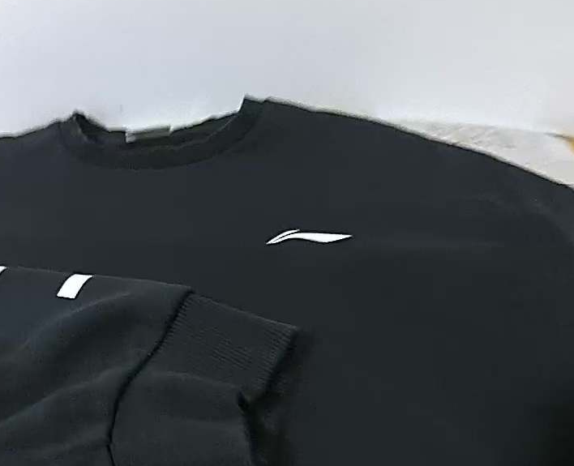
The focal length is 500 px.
[request] Find the black sweatshirt and give the pixel.
[reply] (401, 334)
[request] I want to know how far the point at (127, 231) is from the camera.
[reply] around 0.292 metres
